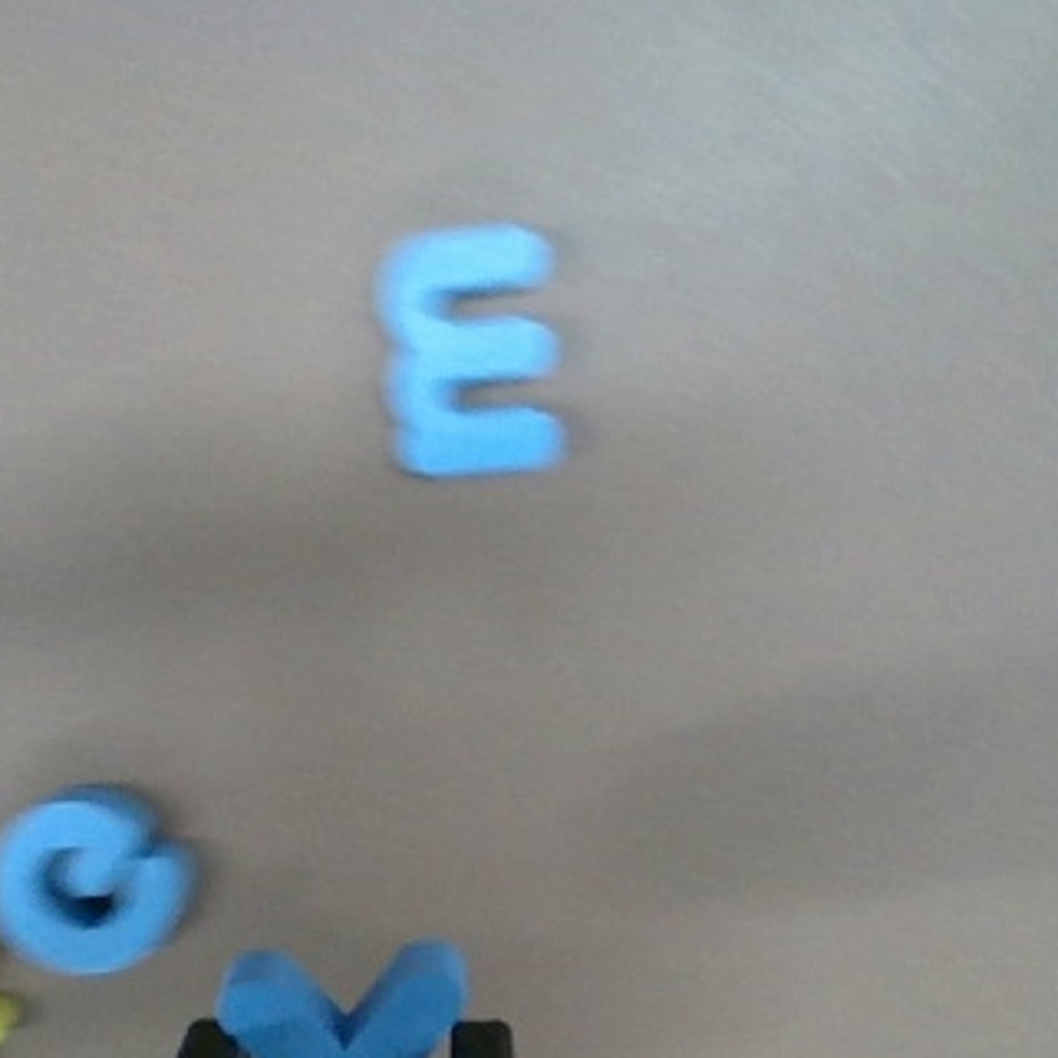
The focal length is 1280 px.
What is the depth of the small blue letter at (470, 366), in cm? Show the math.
Real size ≈ 3.8 cm
Endpoints: (461, 227), (478, 474)
Size in pixels = √((478 - 461)² + (474 - 227)²) = 248 px
Depth = focal length · real size / size in pixels = 1280 · 3.8 / 248 = 19.6 cm
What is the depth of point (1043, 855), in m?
0.216
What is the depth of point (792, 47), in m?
0.189
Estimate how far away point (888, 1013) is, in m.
0.224
